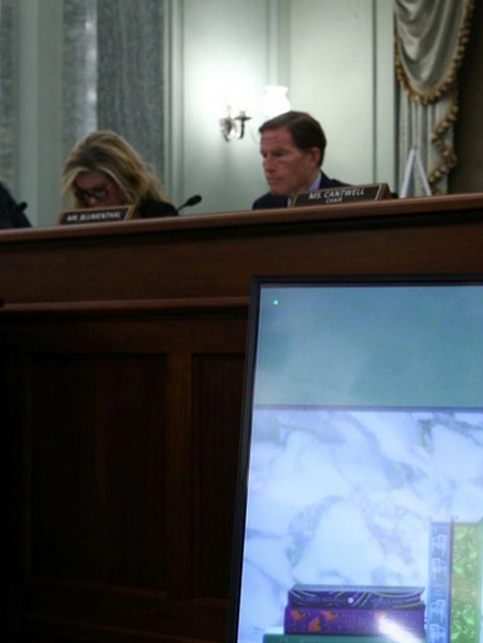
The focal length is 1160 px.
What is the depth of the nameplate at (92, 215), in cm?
285.9
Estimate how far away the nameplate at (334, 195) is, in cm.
254.5
